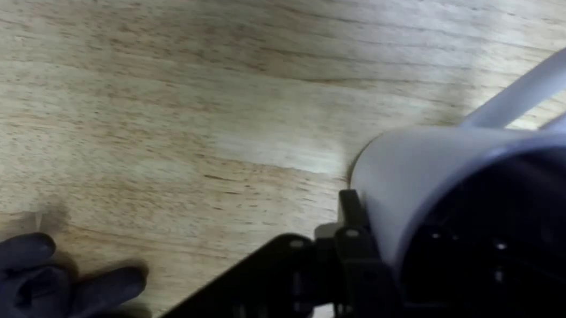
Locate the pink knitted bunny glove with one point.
not in frame
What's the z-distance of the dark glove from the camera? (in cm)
23.8 cm
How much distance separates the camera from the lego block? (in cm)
lego block not visible
